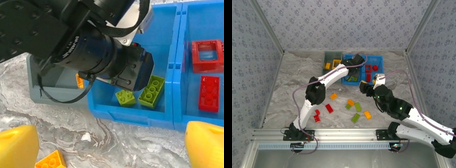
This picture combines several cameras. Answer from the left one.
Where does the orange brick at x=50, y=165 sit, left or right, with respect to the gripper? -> left
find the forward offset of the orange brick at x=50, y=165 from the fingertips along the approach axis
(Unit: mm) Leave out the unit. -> 179
